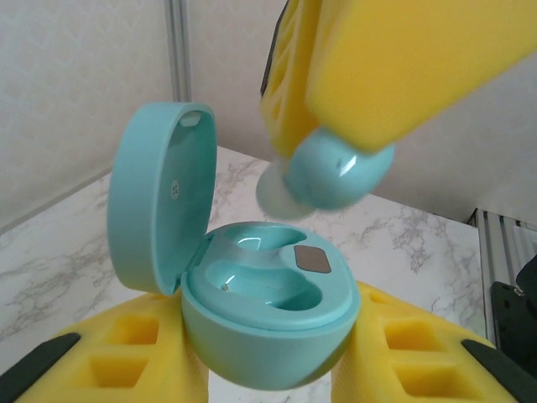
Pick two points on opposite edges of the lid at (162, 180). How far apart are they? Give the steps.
Actual size ≈ 3.6 cm
Endpoints: (147, 290), (173, 103)
Size in pixels = √((173 - 147)² + (290 - 103)²) = 189 px
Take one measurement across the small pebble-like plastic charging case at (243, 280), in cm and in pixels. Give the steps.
Actual size ≈ 5.7 cm
Endpoints: (120, 145), (326, 371)
Size in pixels = √((326 - 120)² + (371 - 145)²) = 306 px
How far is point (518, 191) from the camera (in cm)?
62.4
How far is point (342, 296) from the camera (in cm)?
6.5
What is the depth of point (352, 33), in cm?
4.5
